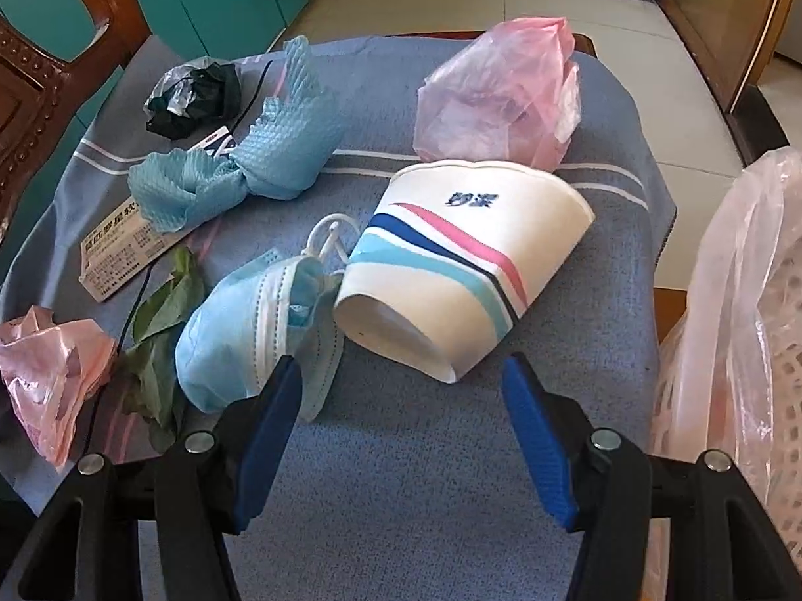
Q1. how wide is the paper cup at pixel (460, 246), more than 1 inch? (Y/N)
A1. Y.

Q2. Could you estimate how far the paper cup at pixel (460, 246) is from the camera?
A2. Roughly 5.2 inches.

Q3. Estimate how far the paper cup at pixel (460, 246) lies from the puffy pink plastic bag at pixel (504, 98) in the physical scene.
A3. Roughly 2.5 inches.

